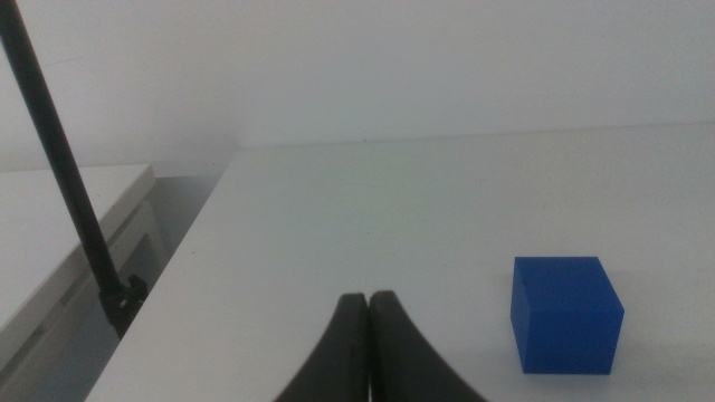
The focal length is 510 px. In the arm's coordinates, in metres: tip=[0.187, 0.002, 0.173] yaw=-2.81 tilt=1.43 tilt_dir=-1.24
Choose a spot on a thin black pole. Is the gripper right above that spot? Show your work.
Thin black pole: at (67, 180)
Spot straight below the gripper: below the image
Error right in the image ≈ -0.240 m
Error up in the image ≈ 0.278 m
Image right, in the arm's axes = (cos(yaw), sin(yaw)) = (cos(-2.81), sin(-2.81)) = (-0.946, -0.326)
Image up, in the arm's axes = (-sin(yaw), cos(yaw)) = (0.326, -0.946)
Move = error right · image right + error up · image up = -0.240 · (-0.946, -0.326) + 0.278 · (0.326, -0.946) = (0.318, -0.185) m
Target = tip + move = (0.187, 0.002) + (0.318, -0.185) = (0.505, -0.183) m
Distance to move = √(0.318² + (-0.185)²) = 0.368 m
Lined up (within 0.02 m)? 0.368 ≥ 0.02, so no
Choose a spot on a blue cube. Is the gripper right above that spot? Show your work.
Blue cube: at (566, 313)
Spot straight below the gripper: below the image
Error right in the image ≈ 0.105 m
Error up in the image ≈ 0.125 m
Image right, in the arm's axes = (cos(yaw), sin(yaw)) = (cos(-2.81), sin(-2.81)) = (-0.946, -0.326)
Image up, in the arm's axes = (-sin(yaw), cos(yaw)) = (0.326, -0.946)
Move = error right · image right + error up · image up = 0.105 · (-0.946, -0.326) + 0.125 · (0.326, -0.946) = (-0.059, -0.152) m
Target = tip + move = (0.187, 0.002) + (-0.059, -0.152) = (0.128, -0.150) m
Distance to move = √((-0.059)² + (-0.152)²) = 0.163 m
Lined up (within 0.02 m)? 0.163 ≥ 0.02, so no
